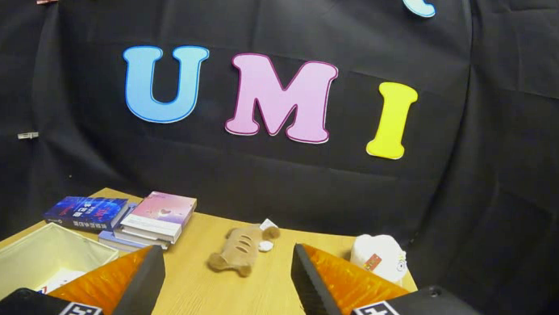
Input: Please estimate how far the dark blue book at (87, 212) lies from the tan plush toy at (239, 249).
Output: I get 49 cm.
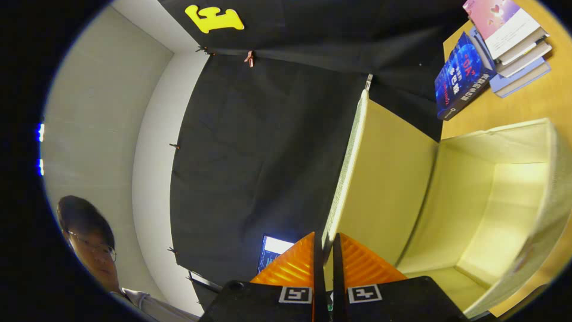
Input: Please estimate how far the spot at (254, 202) lies from the spot at (252, 129).
Output: I get 50 cm.
